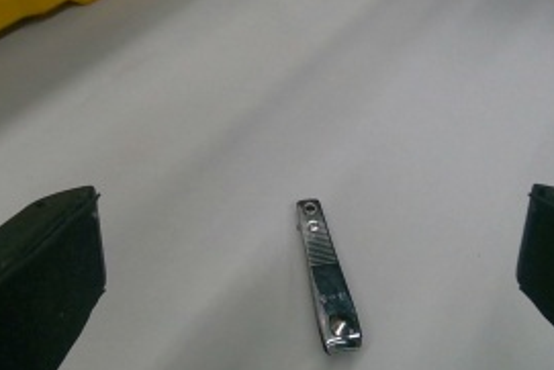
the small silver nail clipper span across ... 1.1 cm.
